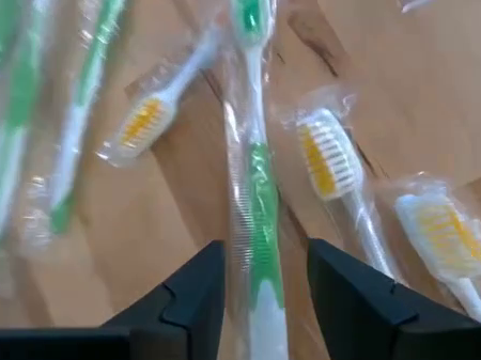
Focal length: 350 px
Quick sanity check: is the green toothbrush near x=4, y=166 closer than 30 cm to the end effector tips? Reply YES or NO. YES
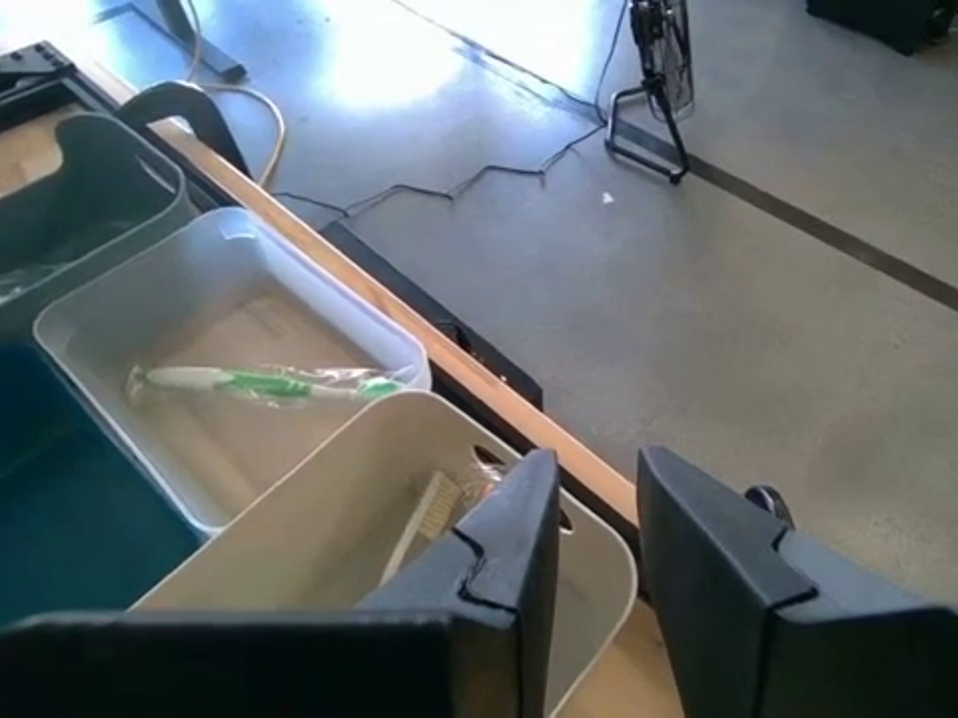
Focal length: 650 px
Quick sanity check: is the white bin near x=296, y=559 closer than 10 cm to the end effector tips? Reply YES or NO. NO
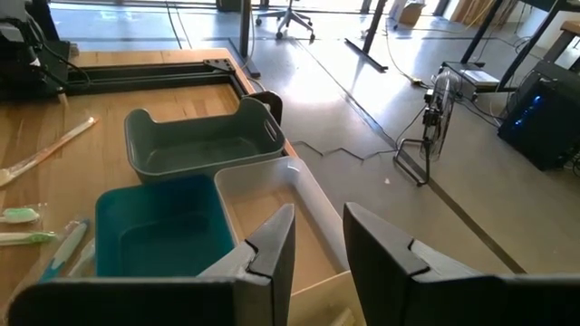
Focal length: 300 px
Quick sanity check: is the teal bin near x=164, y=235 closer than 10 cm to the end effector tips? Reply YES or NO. NO
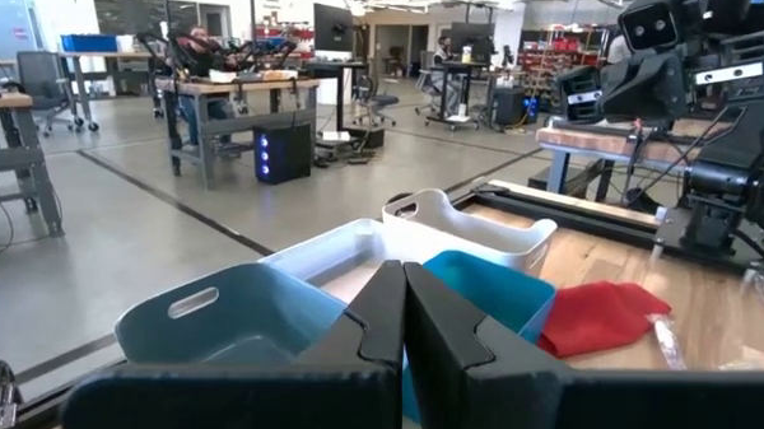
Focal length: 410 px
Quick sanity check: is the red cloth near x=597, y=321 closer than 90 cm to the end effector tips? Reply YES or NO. YES
